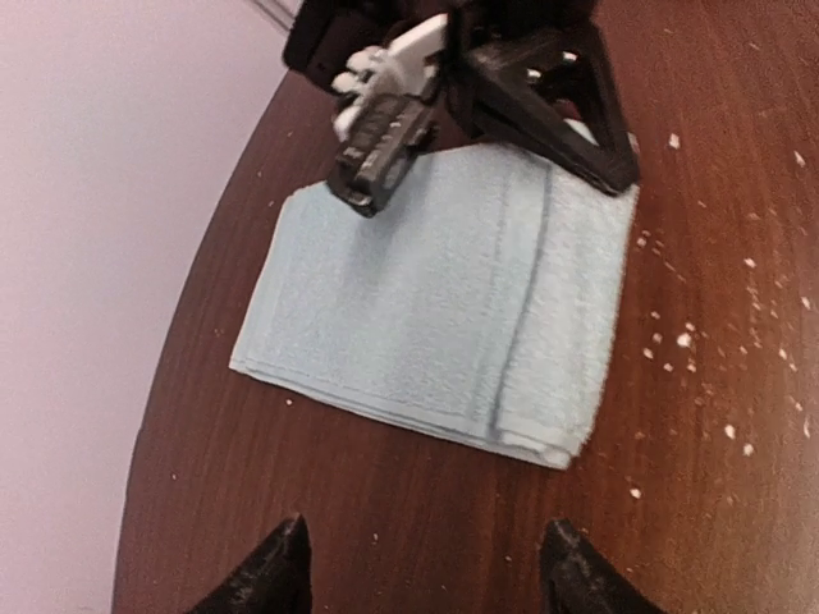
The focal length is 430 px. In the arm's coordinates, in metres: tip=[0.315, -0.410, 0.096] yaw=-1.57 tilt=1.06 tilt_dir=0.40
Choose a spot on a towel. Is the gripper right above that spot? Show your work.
Towel: at (451, 316)
Where the gripper would land: (543, 537)
Error right in the image: about -0.029 m
Error up in the image: about 0.101 m
Image right, in the arm's axes = (cos(yaw), sin(yaw)) = (cos(-1.57), sin(-1.57)) = (0.001, -1.000)
Image up, in the arm's axes = (-sin(yaw), cos(yaw)) = (1.000, 0.001)
Move = error right * image right + error up * image up = -0.029 * (0.001, -1.000) + 0.101 * (1.000, 0.001) = (0.101, 0.029) m
Target = tip + move = (0.315, -0.410) + (0.101, 0.029) = (0.416, -0.381) m
Distance to move = sqrt(0.101^2 + 0.029^2) = 0.105 m
Lined up (within 0.02 m)? 0.105 >= 0.02, so no
